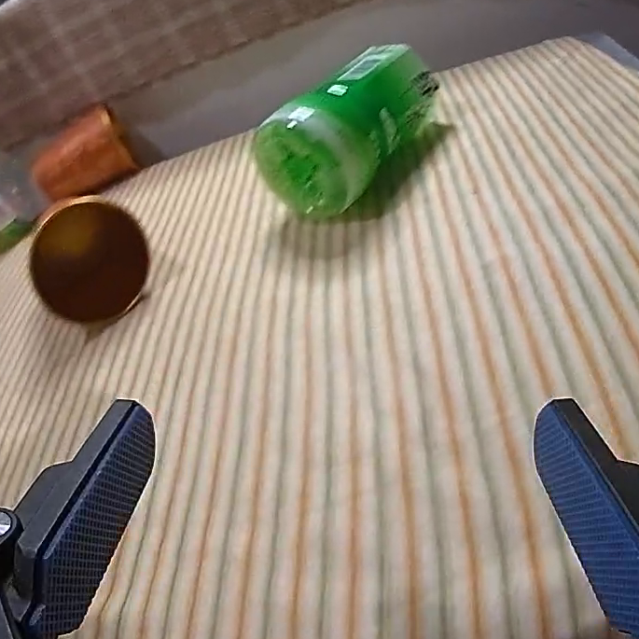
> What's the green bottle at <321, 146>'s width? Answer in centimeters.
In reality, the green bottle at <321, 146> is 5.4 centimeters wide.
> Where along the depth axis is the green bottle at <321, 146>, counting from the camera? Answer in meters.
Measured from the camera, the green bottle at <321, 146> is 0.284 meters away.
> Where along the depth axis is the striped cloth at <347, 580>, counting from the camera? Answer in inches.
The striped cloth at <347, 580> appears at a camera distance of 6.1 inches.
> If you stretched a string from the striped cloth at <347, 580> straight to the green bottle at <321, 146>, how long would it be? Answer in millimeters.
distance from the striped cloth at <347, 580> to the green bottle at <321, 146> is roughly 200 millimeters
